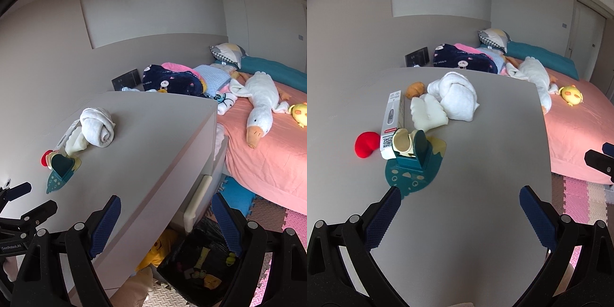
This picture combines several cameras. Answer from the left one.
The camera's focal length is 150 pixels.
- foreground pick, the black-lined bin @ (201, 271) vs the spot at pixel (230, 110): black-lined bin @ (201, 271)
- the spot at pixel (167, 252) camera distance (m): 0.67
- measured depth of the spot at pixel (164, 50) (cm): 77
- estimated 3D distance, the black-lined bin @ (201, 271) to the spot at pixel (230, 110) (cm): 93
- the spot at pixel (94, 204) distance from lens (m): 0.20
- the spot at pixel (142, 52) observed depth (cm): 65
